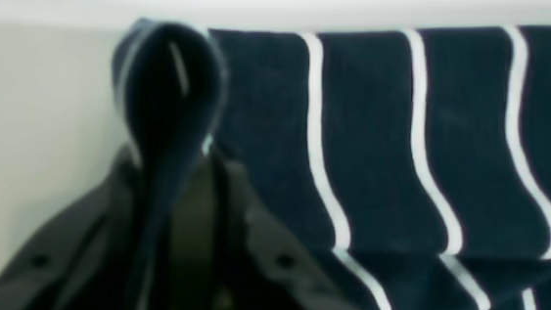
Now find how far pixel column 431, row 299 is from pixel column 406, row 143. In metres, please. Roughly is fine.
0.04 metres.
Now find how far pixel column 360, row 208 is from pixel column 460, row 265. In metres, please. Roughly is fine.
0.04 metres.
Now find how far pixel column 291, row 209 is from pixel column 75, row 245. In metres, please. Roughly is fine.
0.07 metres.
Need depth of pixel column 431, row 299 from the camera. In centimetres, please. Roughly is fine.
16 centimetres.
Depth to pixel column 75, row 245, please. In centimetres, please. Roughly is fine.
8 centimetres.
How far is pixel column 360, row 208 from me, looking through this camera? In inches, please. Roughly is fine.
6 inches.
